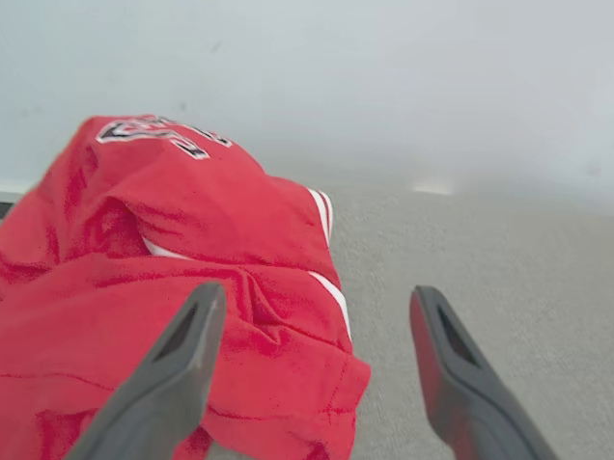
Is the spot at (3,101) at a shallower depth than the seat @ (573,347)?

No.

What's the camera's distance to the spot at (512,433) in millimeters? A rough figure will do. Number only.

67

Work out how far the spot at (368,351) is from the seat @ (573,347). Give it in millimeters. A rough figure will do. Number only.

195

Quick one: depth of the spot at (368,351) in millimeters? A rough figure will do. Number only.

345

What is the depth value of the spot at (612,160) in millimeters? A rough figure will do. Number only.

705

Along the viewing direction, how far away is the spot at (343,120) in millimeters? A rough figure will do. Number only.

636

